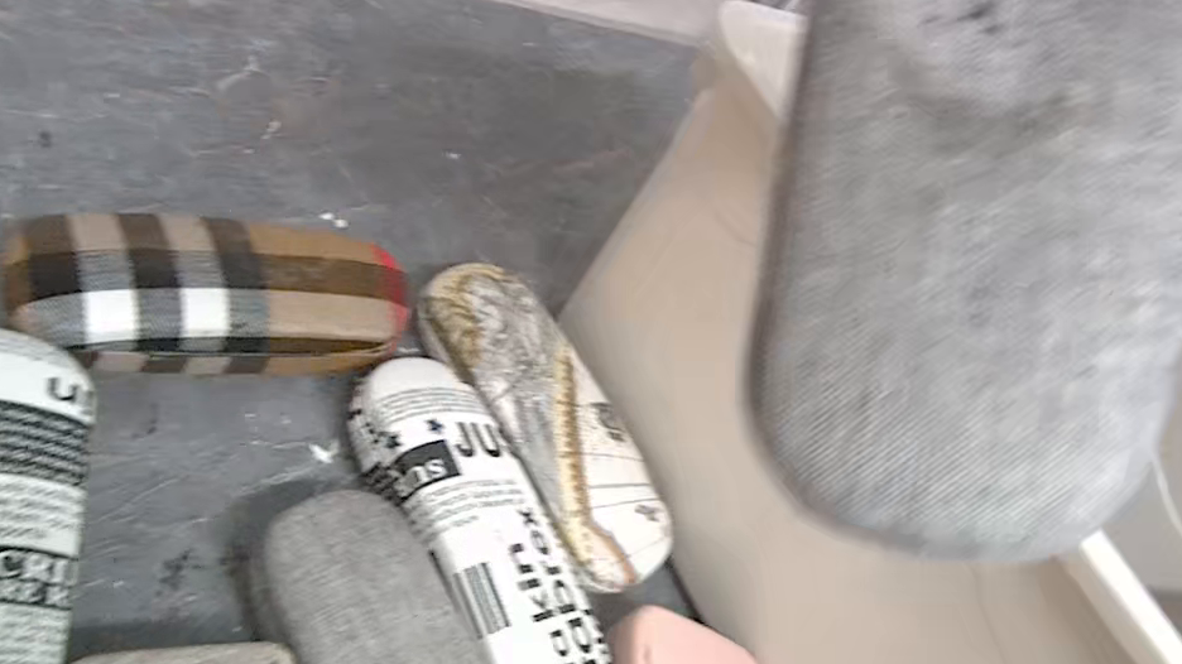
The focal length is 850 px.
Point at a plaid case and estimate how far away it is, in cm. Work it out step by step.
Position in the image: (182, 293)
Endpoints: (4, 288), (408, 302)
Size in the image = sqrt((408 - 4)^2 + (302 - 288)^2) = 404 px
Real size: about 15.7 cm
Distance from the camera = focal length * real size / size in the image = 850 * 15.7 / 404 = 33.0 cm
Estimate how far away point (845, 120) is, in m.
0.138
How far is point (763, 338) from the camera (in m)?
0.146
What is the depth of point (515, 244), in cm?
49.2
